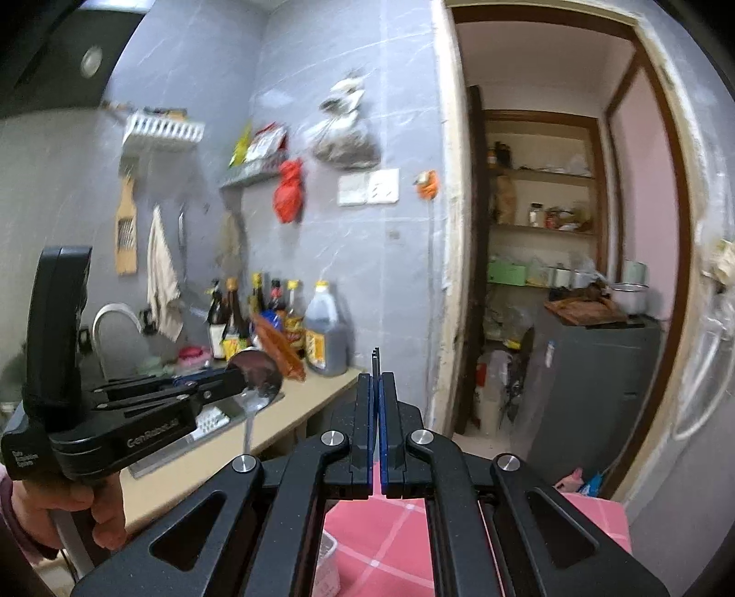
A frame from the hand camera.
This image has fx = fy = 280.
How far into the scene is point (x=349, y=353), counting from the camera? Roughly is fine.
~0.82 metres
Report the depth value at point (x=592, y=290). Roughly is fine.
~1.01 metres
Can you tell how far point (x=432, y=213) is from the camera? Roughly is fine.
~0.63 metres
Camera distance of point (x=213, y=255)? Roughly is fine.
~0.87 metres
